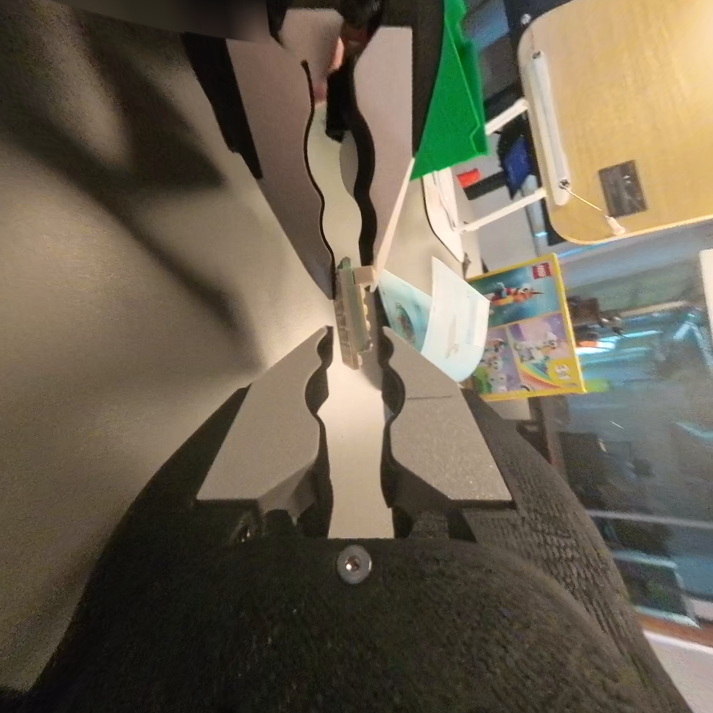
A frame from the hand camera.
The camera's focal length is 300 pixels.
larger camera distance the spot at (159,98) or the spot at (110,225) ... the spot at (159,98)
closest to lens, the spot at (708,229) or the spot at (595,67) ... the spot at (595,67)
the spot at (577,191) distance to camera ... 40cm
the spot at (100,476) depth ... 10cm
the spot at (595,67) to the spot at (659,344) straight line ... 644cm
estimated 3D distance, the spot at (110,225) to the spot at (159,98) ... 7cm
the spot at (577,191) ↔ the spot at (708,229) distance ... 540cm
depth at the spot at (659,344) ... 488cm
